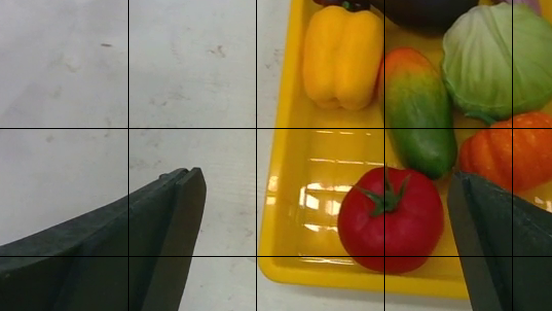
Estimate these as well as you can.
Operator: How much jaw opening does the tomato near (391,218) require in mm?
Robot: 77
